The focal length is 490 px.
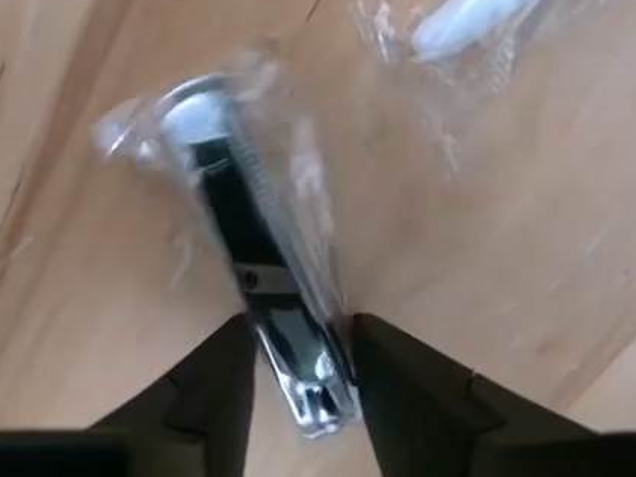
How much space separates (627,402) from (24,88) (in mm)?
156

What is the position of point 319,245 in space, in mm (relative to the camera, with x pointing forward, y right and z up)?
(96, 0, -1)

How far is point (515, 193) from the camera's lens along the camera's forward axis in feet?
0.348

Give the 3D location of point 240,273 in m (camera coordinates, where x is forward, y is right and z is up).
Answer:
(0.092, -0.015, -0.007)

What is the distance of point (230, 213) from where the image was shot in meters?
0.088

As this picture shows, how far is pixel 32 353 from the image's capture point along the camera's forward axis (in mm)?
99

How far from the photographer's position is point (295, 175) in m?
0.090

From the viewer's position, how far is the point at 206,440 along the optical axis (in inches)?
2.32

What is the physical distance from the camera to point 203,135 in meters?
0.084

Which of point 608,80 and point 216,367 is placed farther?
point 608,80

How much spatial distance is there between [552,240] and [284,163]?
6.2 cm

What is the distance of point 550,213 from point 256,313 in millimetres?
65

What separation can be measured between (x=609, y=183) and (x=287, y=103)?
0.070 m

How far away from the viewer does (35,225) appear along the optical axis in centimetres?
9.0

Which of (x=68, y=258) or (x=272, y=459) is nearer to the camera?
(x=68, y=258)

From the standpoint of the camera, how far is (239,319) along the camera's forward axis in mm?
100
